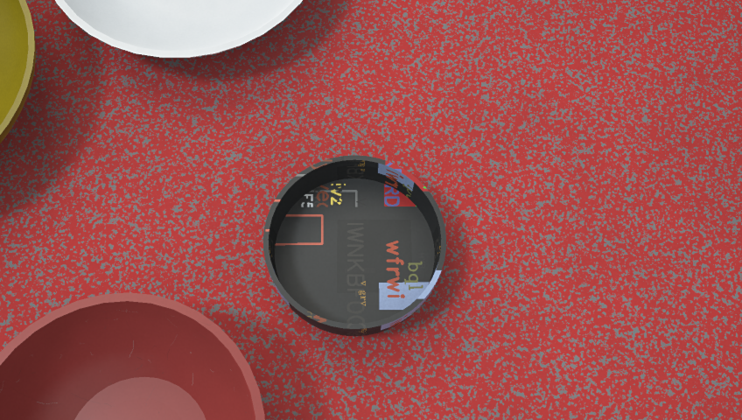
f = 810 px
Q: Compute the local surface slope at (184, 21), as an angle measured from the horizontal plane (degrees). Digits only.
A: 0
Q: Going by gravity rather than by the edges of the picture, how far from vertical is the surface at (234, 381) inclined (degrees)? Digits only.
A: 26
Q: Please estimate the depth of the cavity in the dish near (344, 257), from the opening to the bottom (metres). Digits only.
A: 0.016
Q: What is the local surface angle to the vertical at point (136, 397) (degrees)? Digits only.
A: 90
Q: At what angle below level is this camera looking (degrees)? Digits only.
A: 69
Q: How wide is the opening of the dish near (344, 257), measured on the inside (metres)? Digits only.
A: 0.065
